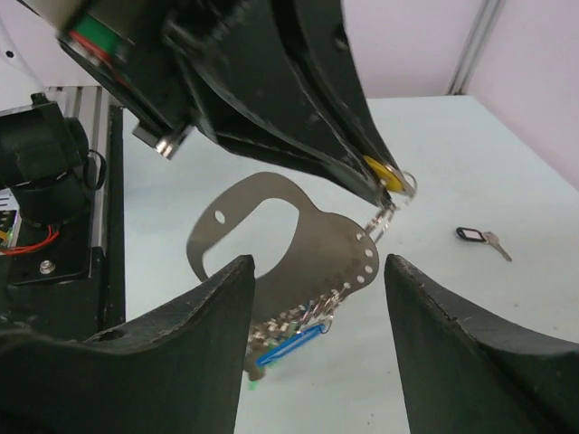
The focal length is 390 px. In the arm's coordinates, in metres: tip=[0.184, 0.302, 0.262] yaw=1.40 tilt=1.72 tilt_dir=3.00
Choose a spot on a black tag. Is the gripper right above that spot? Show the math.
Black tag: pixel (475, 236)
Where the gripper would land: below the image
Offset right in the image ≈ 0.248 m
Offset up in the image ≈ 0.280 m
Image right, in the arm's axes = (cos(yaw), sin(yaw)) = (cos(1.40), sin(1.40)) = (0.170, 0.985)
Image up, in the arm's axes = (-sin(yaw), cos(yaw)) = (-0.985, 0.170)
Move = offset right × image right + offset up × image up = 0.248 × (0.170, 0.985) + 0.280 × (-0.985, 0.170) = (-0.234, 0.292) m
Goal = tip + move = (0.184, 0.302) + (-0.234, 0.292) = (-0.050, 0.594) m
Distance to move = √((-0.234)² + 0.292²) = 0.374 m
Lined up (within 0.02 m)? 0.374 ≥ 0.02, so no
